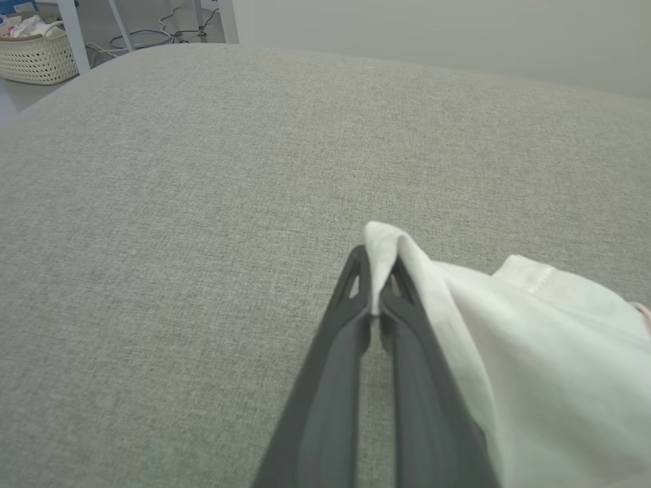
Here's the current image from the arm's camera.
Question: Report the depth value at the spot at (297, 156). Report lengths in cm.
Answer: 22.7

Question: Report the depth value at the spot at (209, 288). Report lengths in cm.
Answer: 16.8

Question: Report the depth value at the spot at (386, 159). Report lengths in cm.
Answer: 22.2

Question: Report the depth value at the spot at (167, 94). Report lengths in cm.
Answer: 29.4

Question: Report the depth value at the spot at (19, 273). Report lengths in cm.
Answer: 17.6

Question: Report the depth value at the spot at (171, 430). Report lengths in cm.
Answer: 13.5

